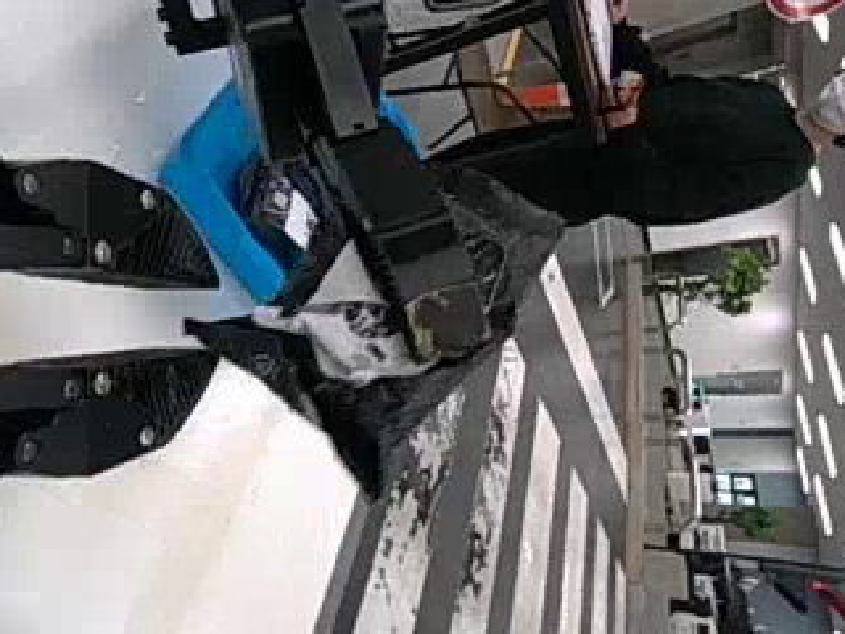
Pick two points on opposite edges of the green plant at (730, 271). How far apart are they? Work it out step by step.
True span ~ 85.3 cm
Edge pixels: (718, 305), (738, 250)
Apparent span = sqrt((738 - 718)**2 + (305 - 250)**2) = 59 px
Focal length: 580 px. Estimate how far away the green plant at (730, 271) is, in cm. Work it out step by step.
Distance from the camera = focal length * true span / apparent span = 580 * 85.3 / 59 = 838.5 cm
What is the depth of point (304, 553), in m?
0.563
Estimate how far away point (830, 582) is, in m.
5.914
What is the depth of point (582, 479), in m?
4.667
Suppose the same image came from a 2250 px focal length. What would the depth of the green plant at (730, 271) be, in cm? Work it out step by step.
Distance from the camera = focal length * true span / apparent span = 2250 * 85.3 / 59 = 3253.0 cm
